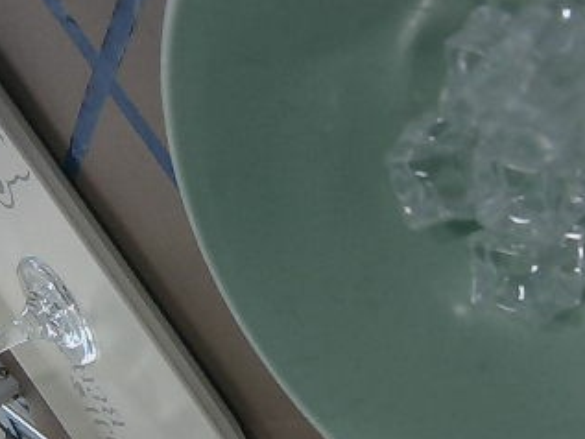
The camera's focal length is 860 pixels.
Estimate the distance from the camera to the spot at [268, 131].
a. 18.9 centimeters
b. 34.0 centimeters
a
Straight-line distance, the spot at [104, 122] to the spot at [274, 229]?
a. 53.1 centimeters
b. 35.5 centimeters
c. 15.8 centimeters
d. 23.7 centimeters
c
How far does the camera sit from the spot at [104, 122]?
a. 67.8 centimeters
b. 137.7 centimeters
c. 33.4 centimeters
c
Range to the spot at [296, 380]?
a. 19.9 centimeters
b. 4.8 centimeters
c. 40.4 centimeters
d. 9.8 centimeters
a
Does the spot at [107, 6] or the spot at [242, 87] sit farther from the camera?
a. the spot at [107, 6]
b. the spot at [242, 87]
a
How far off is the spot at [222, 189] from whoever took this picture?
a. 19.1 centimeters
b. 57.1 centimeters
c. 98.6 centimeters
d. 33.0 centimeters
a
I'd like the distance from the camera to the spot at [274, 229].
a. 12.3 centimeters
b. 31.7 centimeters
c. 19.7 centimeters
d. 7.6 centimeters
c
